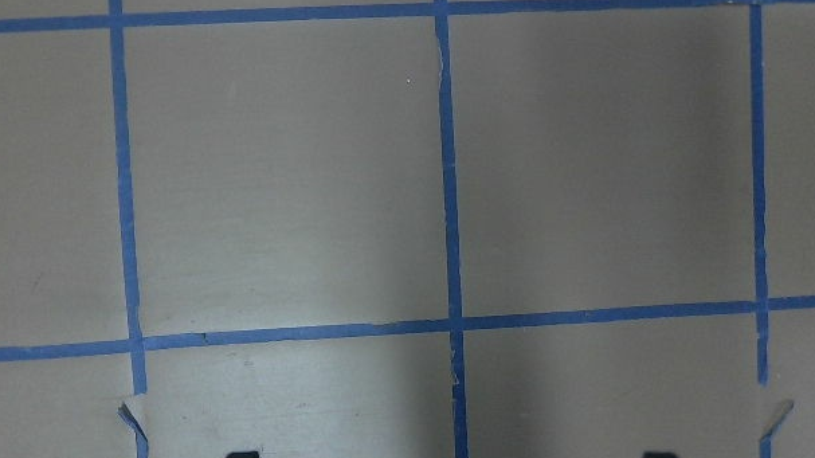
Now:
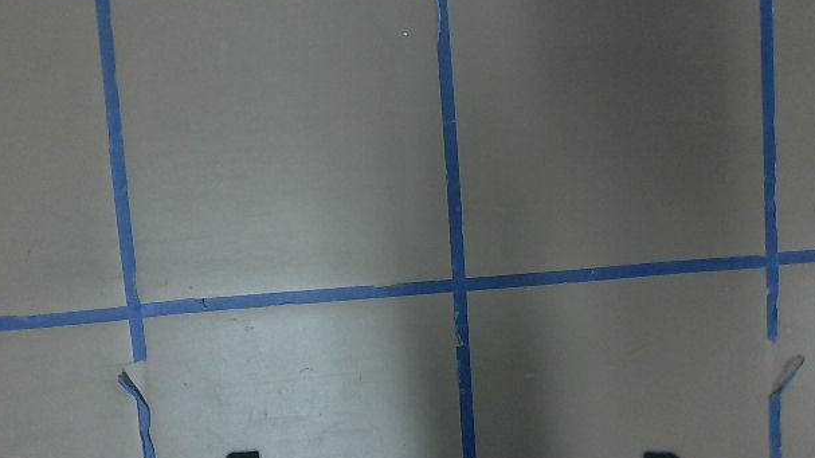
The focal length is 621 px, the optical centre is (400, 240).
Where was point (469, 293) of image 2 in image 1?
[465, 332]
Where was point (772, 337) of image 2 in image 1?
[763, 381]
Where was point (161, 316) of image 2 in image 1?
[162, 349]
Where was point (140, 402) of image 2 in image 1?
[139, 435]
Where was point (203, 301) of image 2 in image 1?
[204, 336]
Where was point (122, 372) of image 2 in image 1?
[122, 405]
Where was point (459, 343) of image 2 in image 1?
[455, 381]
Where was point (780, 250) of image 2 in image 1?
[770, 296]
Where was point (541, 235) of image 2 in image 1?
[537, 277]
